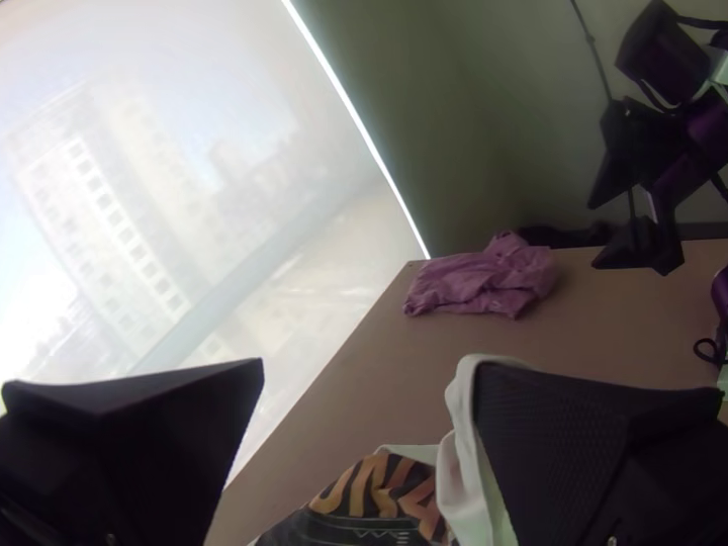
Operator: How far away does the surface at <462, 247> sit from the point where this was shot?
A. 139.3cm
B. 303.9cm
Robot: A. 139.3cm
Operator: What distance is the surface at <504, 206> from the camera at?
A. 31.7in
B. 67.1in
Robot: B. 67.1in
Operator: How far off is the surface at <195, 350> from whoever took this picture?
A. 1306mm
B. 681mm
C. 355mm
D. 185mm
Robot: B. 681mm
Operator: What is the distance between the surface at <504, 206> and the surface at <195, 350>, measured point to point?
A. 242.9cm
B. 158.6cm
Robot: B. 158.6cm
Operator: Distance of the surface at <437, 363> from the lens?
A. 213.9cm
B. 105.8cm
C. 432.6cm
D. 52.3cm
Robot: D. 52.3cm
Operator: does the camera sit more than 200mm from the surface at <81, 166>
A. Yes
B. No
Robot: A. Yes
